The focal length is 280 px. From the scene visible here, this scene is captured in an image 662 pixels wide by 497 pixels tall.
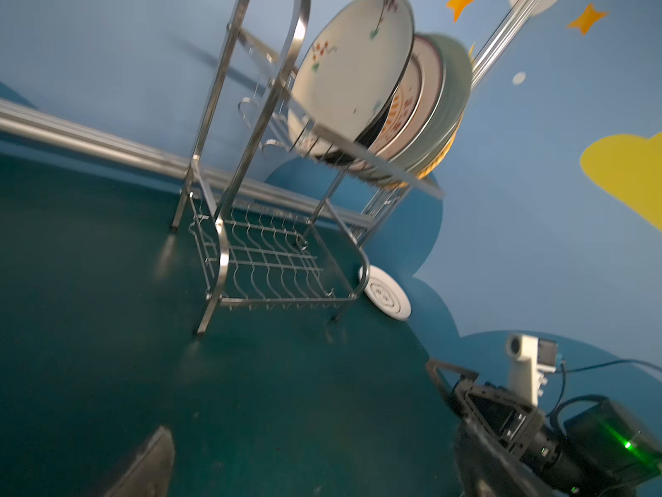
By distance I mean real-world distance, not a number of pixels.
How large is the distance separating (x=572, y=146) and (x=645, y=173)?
129 mm

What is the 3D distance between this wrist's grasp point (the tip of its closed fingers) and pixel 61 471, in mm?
307

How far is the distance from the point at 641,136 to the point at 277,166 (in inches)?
28.96

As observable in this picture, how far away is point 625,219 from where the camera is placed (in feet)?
1.980

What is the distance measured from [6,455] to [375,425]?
466 mm

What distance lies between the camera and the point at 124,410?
283 millimetres

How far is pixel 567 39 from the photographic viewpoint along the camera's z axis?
710mm

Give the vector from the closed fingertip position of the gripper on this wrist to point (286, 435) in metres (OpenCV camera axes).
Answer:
(-0.056, 0.188, 0.282)

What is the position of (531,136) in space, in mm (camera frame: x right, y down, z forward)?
(475, -244, 727)

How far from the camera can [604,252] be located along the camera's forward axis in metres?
0.615

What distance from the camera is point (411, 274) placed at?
2.903 ft

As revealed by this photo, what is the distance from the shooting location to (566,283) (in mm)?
647

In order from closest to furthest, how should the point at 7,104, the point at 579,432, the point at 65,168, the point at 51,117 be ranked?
1. the point at 579,432
2. the point at 7,104
3. the point at 51,117
4. the point at 65,168

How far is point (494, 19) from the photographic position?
75.8 cm

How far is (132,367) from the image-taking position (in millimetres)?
315

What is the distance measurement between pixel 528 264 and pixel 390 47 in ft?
1.916

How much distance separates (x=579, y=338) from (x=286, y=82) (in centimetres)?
74.1

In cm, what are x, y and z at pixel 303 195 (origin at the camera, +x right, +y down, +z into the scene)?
(-8.1, -13.1, 78.0)

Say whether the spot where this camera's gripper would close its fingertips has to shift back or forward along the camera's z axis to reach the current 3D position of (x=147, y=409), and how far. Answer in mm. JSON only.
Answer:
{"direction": "forward", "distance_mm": 207}

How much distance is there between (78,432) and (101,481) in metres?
0.052

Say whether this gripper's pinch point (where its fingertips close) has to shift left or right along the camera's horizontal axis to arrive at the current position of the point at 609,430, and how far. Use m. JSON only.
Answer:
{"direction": "right", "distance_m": 0.314}

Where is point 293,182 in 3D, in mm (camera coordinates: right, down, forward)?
(-102, -155, 743)

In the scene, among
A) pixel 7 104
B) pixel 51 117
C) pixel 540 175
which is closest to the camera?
pixel 7 104

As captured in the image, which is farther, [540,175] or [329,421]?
[540,175]

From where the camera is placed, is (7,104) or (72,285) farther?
(7,104)

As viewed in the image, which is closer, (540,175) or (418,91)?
(418,91)

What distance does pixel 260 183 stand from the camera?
2.207 ft
